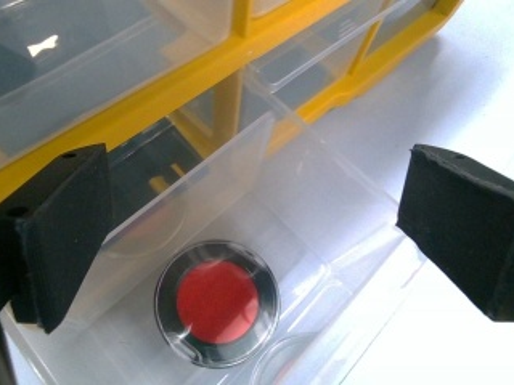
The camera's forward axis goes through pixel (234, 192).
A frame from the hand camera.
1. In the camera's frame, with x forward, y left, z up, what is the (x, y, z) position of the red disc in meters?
(0.175, 0.009, -0.049)
